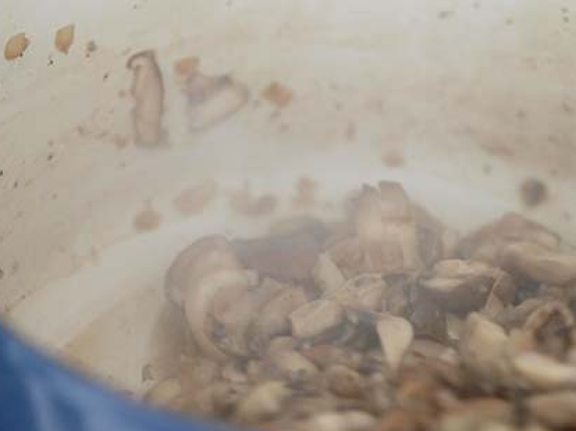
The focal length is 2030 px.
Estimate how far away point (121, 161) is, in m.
0.67
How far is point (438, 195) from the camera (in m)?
0.69
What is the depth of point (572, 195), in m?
0.68
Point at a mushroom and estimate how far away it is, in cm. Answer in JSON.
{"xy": [210, 295], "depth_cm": 63.0}
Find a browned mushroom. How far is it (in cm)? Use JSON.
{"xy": [465, 285], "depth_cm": 62.3}
